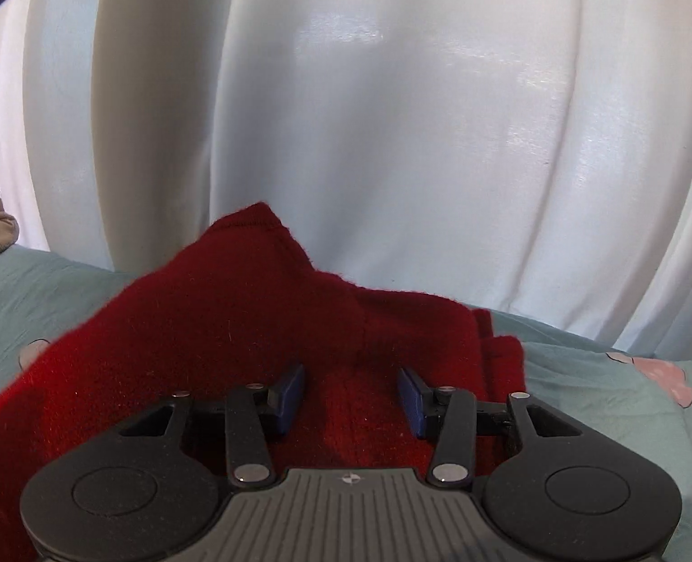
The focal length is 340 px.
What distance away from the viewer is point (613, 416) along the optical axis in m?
0.195

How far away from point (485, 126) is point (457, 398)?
9.83 inches

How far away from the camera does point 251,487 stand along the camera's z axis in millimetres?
51

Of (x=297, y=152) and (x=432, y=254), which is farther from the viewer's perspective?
(x=432, y=254)

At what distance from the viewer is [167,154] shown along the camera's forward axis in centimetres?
30.2

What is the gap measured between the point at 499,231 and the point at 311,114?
0.206 metres

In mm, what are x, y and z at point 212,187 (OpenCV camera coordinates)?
(-134, -95, 310)

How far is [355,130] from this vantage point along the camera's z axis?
0.275m

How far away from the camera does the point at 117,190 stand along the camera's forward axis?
30.8cm

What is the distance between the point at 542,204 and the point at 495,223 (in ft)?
0.169

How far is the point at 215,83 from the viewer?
0.857ft

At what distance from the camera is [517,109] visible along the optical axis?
235 millimetres

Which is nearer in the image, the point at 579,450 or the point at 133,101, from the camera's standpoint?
the point at 579,450

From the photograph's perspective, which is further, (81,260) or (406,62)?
(81,260)

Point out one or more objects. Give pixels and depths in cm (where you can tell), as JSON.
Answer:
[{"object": "garment", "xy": [212, 315]}, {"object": "sheet", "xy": [595, 396], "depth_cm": 21.7}]

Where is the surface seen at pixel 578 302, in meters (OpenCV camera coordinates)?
(0.262, 0.021, 0.313)

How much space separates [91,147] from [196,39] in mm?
188

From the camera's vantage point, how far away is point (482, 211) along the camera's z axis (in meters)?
0.294
